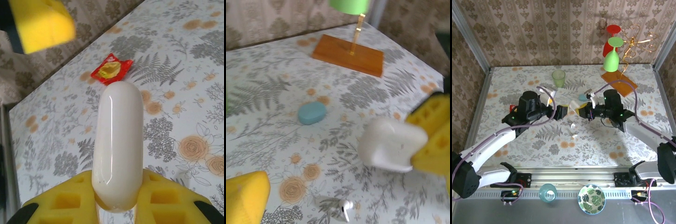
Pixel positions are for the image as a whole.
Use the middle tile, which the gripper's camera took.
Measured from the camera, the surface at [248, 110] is 386 mm away.
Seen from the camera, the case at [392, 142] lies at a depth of 138 mm.
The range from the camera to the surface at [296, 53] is 537 mm.
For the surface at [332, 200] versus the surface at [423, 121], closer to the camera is the surface at [423, 121].
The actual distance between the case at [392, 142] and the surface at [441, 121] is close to 61 mm.
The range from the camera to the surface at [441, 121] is 161 mm.
